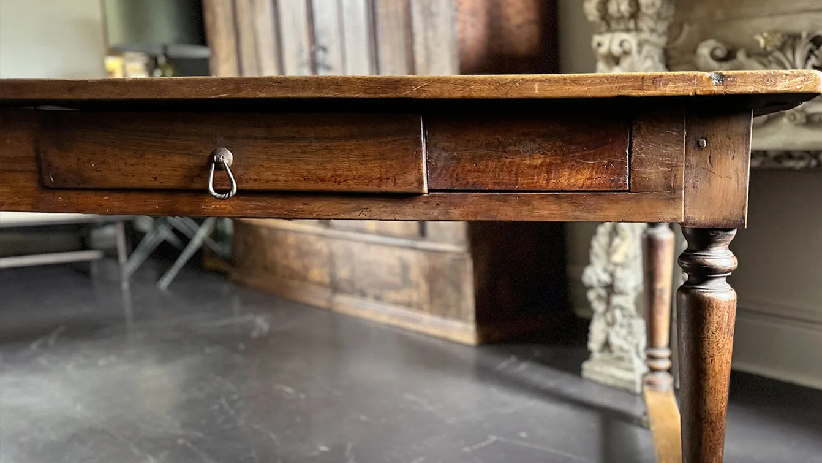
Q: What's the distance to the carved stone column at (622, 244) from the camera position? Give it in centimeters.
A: Around 282.0 cm.
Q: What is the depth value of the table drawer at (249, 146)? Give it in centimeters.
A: That's 178.1 cm.
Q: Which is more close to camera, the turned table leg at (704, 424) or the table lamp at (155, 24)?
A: It's the turned table leg.
